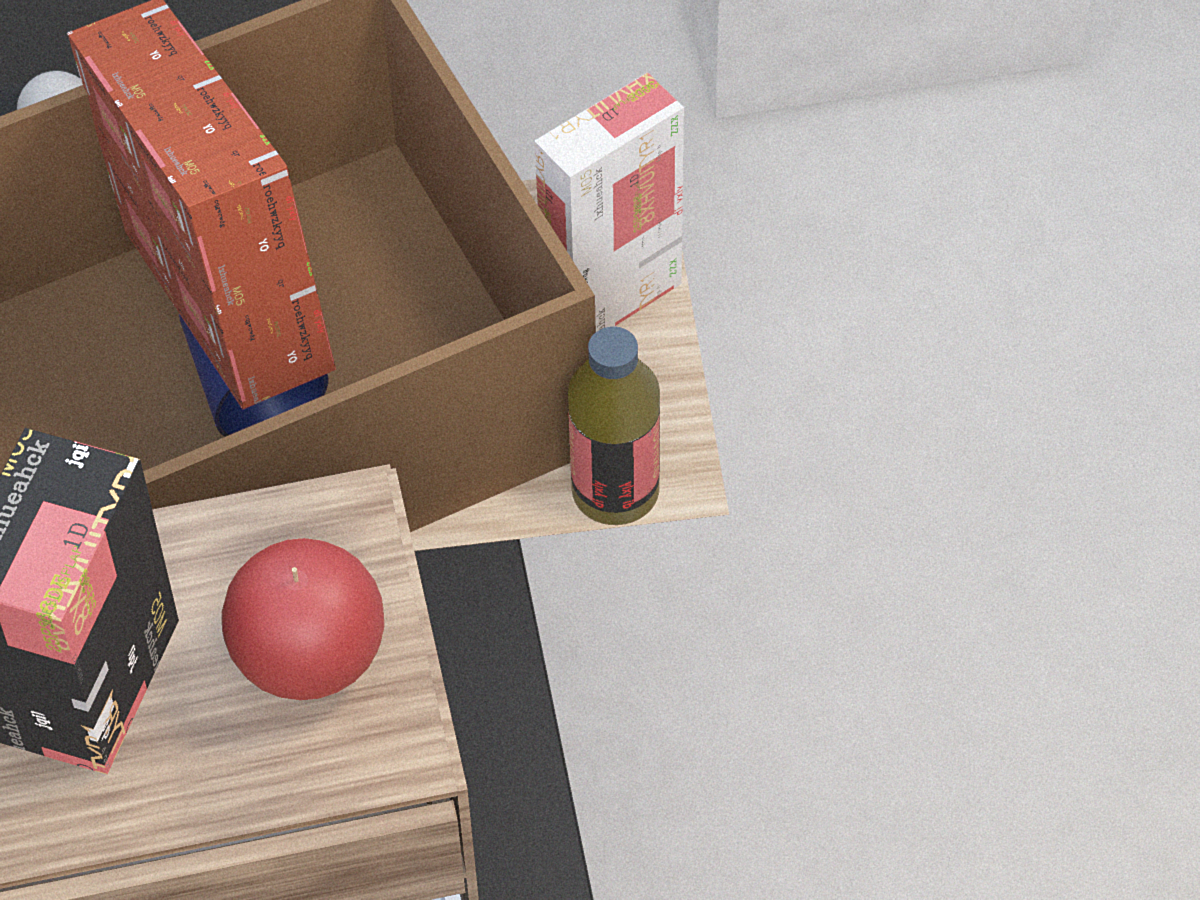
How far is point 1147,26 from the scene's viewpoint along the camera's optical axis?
3396 millimetres

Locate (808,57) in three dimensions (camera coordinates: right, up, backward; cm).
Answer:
(21.4, 40.2, -327.5)

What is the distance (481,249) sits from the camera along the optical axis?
2116mm

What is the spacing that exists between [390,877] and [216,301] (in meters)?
0.423

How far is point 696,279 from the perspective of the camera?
10.558ft

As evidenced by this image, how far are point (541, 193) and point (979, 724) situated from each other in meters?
1.070

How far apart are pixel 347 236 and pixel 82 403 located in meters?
0.217

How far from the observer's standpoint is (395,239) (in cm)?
217.4

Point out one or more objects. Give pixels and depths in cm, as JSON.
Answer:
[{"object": "bottle", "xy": [614, 431], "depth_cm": 195.9}]

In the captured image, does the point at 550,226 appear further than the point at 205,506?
Yes

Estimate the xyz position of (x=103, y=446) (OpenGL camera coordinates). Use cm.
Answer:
(-32.4, 0.2, -208.3)

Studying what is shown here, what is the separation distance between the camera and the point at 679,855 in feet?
9.389

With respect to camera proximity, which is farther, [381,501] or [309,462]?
[309,462]

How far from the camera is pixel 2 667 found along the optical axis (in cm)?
156.4

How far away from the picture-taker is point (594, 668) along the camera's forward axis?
9.743 feet

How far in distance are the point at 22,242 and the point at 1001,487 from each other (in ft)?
4.080

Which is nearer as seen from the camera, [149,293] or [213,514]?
[213,514]

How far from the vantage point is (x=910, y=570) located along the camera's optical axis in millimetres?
3024
